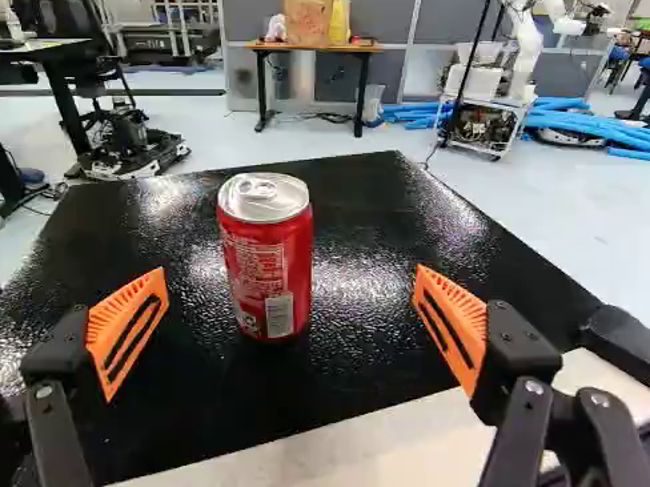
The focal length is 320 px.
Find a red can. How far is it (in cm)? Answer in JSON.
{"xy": [265, 261], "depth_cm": 18.4}
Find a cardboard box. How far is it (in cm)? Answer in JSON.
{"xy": [307, 20], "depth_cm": 220.0}
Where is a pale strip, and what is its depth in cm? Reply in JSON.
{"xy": [384, 454], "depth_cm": 16.2}
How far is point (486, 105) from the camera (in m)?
2.30
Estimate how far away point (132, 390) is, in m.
0.19
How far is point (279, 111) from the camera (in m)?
3.30
